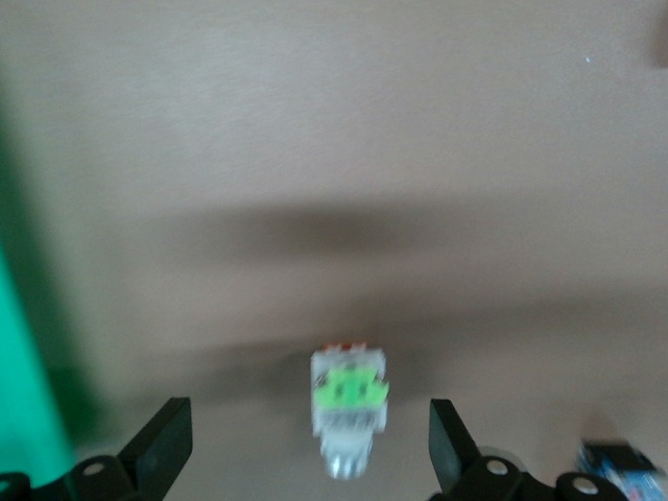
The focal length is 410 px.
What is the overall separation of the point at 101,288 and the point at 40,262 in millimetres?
30

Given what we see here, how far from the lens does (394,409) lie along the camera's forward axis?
23.7 centimetres

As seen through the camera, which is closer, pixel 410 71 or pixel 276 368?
pixel 410 71

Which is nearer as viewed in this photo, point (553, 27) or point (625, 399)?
point (553, 27)

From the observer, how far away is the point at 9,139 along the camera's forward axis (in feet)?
0.593

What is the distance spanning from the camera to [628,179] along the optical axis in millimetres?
218

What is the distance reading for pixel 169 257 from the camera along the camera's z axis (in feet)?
0.661

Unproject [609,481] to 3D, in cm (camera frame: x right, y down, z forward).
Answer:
(6.5, 5.4, 9.6)

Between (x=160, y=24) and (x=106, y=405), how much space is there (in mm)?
192

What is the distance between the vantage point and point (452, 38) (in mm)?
192

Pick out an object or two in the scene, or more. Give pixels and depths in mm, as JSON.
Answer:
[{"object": "green-faced whitish button", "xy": [351, 408], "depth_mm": 209}]

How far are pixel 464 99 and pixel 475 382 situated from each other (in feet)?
0.519

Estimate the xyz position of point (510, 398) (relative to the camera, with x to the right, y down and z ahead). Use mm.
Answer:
(105, 87, 243)

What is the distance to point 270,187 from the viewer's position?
0.199m

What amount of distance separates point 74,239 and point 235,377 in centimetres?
10.6

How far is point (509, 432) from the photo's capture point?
24.9 centimetres

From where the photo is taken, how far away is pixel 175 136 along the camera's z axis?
189 millimetres

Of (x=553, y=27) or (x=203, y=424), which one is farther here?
(x=203, y=424)
